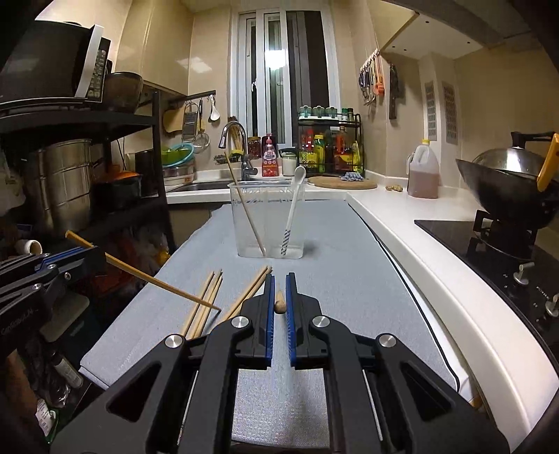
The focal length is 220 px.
the surface at column 175, row 162 or the surface at column 422, row 81 in front:
The surface at column 422, row 81.
the surface at column 430, row 317 observed depth:
23.2 cm.
depth offset the surface at column 363, row 69 relative to the surface at column 141, row 319:
68.4 cm.
